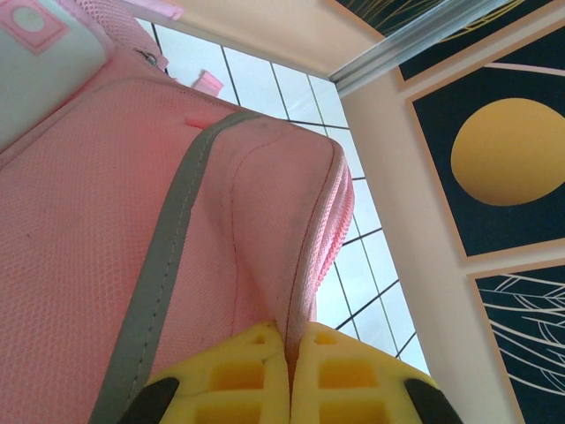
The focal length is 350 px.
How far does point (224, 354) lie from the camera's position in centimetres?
7.3

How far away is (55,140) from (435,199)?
2.074 ft

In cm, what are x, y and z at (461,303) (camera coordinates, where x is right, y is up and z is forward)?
(33.7, -16.7, 64.7)

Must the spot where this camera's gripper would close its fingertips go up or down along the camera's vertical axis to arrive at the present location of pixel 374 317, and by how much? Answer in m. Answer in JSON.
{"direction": "down", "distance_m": 0.129}

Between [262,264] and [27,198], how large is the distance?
12.7 cm

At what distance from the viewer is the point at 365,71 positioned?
27.32 inches

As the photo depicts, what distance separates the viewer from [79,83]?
0.208m

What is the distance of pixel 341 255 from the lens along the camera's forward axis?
527 mm

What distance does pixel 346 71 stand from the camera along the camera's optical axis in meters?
0.706

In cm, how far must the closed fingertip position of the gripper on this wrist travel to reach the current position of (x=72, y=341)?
9.8

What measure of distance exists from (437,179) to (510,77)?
0.200 m

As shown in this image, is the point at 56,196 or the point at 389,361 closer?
the point at 389,361

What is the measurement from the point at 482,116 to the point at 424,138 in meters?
0.102

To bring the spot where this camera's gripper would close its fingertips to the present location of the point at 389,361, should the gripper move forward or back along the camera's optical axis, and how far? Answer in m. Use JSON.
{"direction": "back", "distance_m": 0.023}

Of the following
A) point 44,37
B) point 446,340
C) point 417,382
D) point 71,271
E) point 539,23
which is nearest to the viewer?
point 417,382

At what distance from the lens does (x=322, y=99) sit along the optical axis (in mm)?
628

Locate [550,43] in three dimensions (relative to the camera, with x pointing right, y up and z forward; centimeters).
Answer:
(41.7, 26.3, 53.6)

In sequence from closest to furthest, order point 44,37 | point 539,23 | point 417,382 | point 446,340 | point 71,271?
point 417,382 → point 71,271 → point 44,37 → point 539,23 → point 446,340

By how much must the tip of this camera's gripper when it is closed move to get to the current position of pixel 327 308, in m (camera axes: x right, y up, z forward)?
(0.062, -0.092, 0.373)

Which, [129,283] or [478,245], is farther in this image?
[478,245]

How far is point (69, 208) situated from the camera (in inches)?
6.43

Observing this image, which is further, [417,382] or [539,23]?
[539,23]

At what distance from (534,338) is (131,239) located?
0.686 metres

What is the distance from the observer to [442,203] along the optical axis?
65.2 centimetres

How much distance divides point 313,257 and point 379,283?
1.763 ft

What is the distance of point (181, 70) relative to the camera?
38.8 centimetres

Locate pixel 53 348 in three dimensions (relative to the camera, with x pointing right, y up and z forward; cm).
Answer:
(-9.0, -5.3, 13.6)
